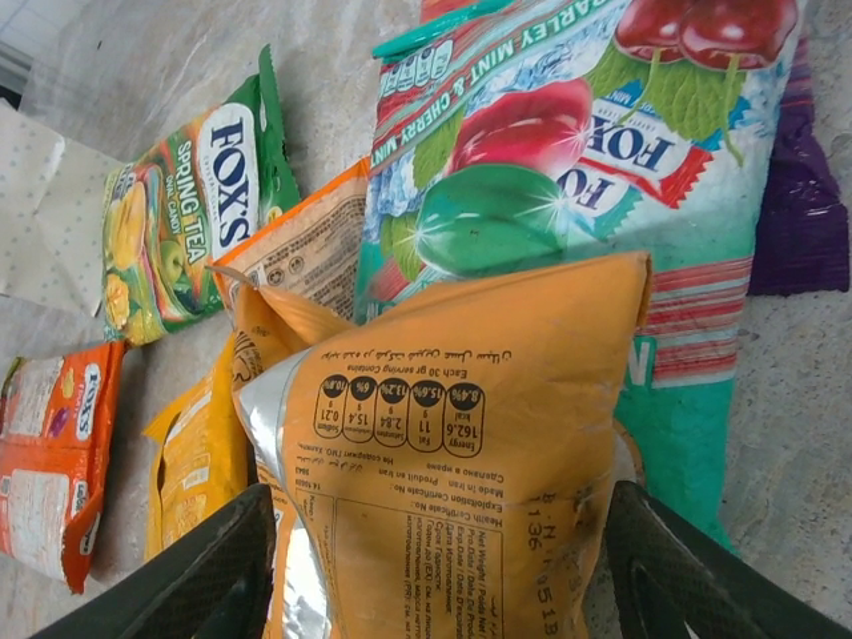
When shrinking the frame from the right edge only, which survives the crop longest, the orange packet at (57, 402) or the yellow-orange snack packet at (442, 433)?
Answer: the orange packet
Suppose the orange packet at (57, 402) gets nudged to the left in the picture; would it end up more centred?
Answer: no
Sorting the yellow-orange snack packet at (442, 433) and the green packet at (200, 193) by pixel x in ascending order, which comes first, the green packet at (200, 193) or the yellow-orange snack packet at (442, 433)?
Answer: the green packet
Are both of these false from the camera's view: 'the green packet at (200, 193) is right of the gripper' and 'the gripper is left of the green packet at (200, 193)'?
Answer: yes
